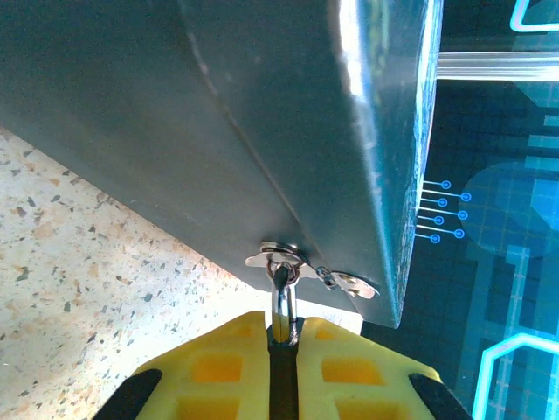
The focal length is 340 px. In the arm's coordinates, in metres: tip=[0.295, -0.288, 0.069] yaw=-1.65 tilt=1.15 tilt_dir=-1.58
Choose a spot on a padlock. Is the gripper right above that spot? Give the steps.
Padlock: pixel (282, 306)
Where the gripper would land: (131, 282)
Gap right in the image ≈ -0.005 m, ignoring height (the point only appears right of the landing spot because of the viewpoint)
Gap up in the image ≈ 0.014 m, ignoring height (the point only appears below the landing spot because of the viewpoint)
Image right, in the arm's axes = (cos(yaw), sin(yaw)) = (cos(-1.65), sin(-1.65)) = (-0.079, -0.997)
Image up, in the arm's axes = (-sin(yaw), cos(yaw)) = (0.997, -0.079)
Move = gap right × image right + gap up × image up = -0.005 × (-0.079, -0.997) + 0.014 × (0.997, -0.079) = (0.014, 0.004) m
Target = tip + move = (0.295, -0.288) + (0.014, 0.004) = (0.309, -0.284) m
Distance to move = √(0.014² + 0.004²) = 0.015 m
Lined up (within 0.02 m)? 0.015 < 0.02, so yes
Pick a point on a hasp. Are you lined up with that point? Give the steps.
Hasp: pixel (281, 260)
Where the gripper would land: (131, 282)
Gap right in the image ≈ 0.009 m
Gap up in the image ≈ 0.018 m
Image right, in the arm's axes = (cos(yaw), sin(yaw)) = (cos(-1.65), sin(-1.65)) = (-0.079, -0.997)
Image up, in the arm's axes = (-sin(yaw), cos(yaw)) = (0.997, -0.079)
Move = gap right × image right + gap up × image up = 0.009 × (-0.079, -0.997) + 0.018 × (0.997, -0.079) = (0.017, -0.010) m
Target = tip + move = (0.295, -0.288) + (0.017, -0.010) = (0.312, -0.298) m
Distance to move = √(0.017² + (-0.010)²) = 0.01972 m
Lined up (within 0.02 m)? 0.01972 < 0.02, so yes
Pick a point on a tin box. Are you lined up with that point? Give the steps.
Tin box: pixel (262, 114)
Where the gripper would land: (131, 282)
Gap right in the image ≈ -0.021 m, ignoring height (the point only appears right of the landing spot because of the viewpoint)
Gap up in the image ≈ 0.062 m
Image right, in the arm's axes = (cos(yaw), sin(yaw)) = (cos(-1.65), sin(-1.65)) = (-0.079, -0.997)
Image up, in the arm's axes = (-sin(yaw), cos(yaw)) = (0.997, -0.079)
Move = gap right × image right + gap up × image up = -0.021 × (-0.079, -0.997) + 0.062 × (0.997, -0.079) = (0.063, 0.016) m
Target = tip + move = (0.295, -0.288) + (0.063, 0.016) = (0.358, -0.272) m
Distance to move = √(0.063² + 0.016²) = 0.065 m
Lined up (within 0.02 m)? 0.065 ≥ 0.02, so no
